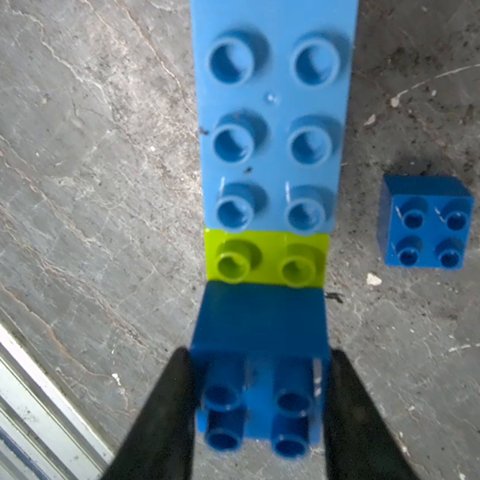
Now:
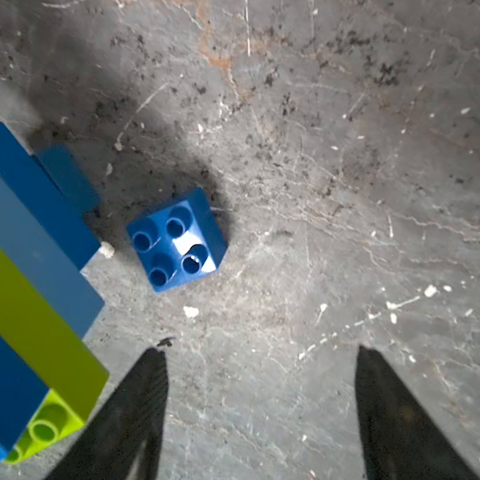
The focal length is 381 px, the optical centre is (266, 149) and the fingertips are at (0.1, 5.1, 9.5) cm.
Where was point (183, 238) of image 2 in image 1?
[455, 233]
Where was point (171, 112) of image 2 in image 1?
[472, 94]
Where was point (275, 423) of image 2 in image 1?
[394, 390]
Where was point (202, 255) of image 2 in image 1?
[460, 253]
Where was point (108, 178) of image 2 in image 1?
[364, 128]
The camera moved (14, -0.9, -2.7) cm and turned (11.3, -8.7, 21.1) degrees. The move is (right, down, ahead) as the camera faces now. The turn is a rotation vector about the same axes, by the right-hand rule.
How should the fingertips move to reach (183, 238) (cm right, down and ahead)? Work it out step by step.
Match in image 1: (455, 233)
Lens distortion: small
Without the rotation = (455, 233) rotated by (-11.3, 8.7, -21.1) degrees = (581, 229)
Shift in x = 581 - 183 = 398 px
Pixels from centre = 581 - 266 = 315 px
Depth = (focal length * move right - pixels from centre * move ahead) / shift = (381 * 14 - 315 * (-2.7)) / 398 = (5334 - (-850.5)) / 398 = 6184.5 / 398 = 15.5 cm
Right of the camera: about -3.4 cm
Down from the camera: about 3.4 cm
From the fingertips = (right, down, depth) - fingertips = (-3.4, 3.4, 15.5) - (0.1, 5.1, 9.5) = (-3.5, -1.7, 6.0) cm
Between the fingers? no
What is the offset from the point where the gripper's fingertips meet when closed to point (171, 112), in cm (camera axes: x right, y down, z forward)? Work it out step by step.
Match in image 1: (472, 94)
Lens distortion: small
Without the rotation = (472, 94) rotated by (-11.3, 8.7, -21.1) degrees = (522, 80)
Shift in x = 522 - 171 = 351 px
Pixels from centre = 522 - 266 = 256 px
Depth = (focal length * move right - pixels from centre * move ahead) / shift = (381 * 14 - 256 * (-2.7)) / 351 = (5334 - (-691.2)) / 351 = 6025.2 / 351 = 17.2 cm
Right of the camera = (x - centre x) * depth / focal length = (171 - 266) * 17.2 / 381 = -4.3 cm
Down from the camera = (y - centre y) * depth / focal length = (112 - 149) * 17.2 / 381 = -1.7 cm
From the fingertips = (right, down, depth) - fingertips = (-4.3, -1.7, 17.2) - (0.1, 5.1, 9.5) = (-4.4, -6.8, 7.7) cm
Between the fingers? no
